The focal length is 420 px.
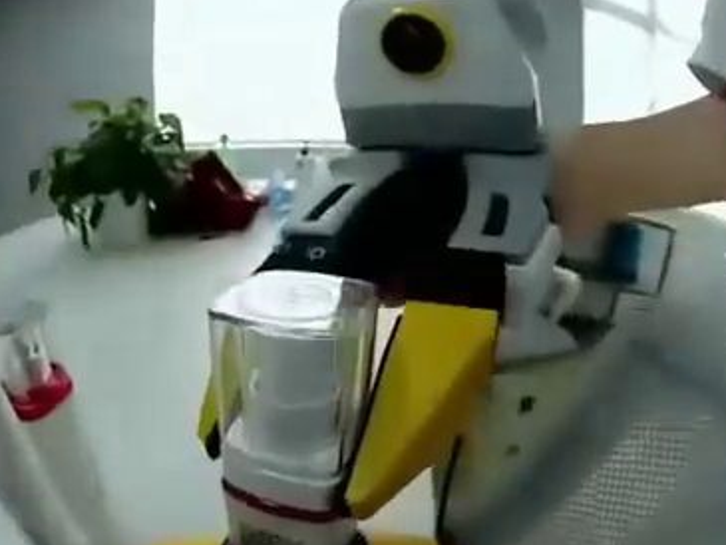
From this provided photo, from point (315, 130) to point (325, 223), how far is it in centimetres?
227.8

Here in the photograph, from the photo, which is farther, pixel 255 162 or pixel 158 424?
pixel 255 162

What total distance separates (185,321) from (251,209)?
50.7cm

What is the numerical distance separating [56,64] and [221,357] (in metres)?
2.928

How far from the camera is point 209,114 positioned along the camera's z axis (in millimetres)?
2183

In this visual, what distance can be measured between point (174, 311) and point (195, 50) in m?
2.124

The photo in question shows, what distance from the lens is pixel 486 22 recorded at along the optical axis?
122mm

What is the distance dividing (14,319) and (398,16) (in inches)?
8.30

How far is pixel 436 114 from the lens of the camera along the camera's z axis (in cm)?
14.7

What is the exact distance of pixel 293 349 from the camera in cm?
7.1

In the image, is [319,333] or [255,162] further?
[255,162]

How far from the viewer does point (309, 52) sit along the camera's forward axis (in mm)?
2103

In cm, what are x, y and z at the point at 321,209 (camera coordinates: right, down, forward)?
(-1.4, -2.2, 14.4)

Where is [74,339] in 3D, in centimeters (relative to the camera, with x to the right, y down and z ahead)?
(-36.2, 7.4, 43.8)

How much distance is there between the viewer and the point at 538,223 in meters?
0.116

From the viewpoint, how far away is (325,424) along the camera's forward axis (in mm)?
75

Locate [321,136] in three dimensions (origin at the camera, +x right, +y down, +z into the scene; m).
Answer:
(-0.210, -0.767, 2.277)

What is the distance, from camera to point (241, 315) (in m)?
0.075

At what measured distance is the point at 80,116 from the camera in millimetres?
2053

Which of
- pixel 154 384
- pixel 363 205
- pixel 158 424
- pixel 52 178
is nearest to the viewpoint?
pixel 363 205

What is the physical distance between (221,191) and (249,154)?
1432 mm

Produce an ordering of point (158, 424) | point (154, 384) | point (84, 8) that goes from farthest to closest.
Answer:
point (84, 8) → point (154, 384) → point (158, 424)
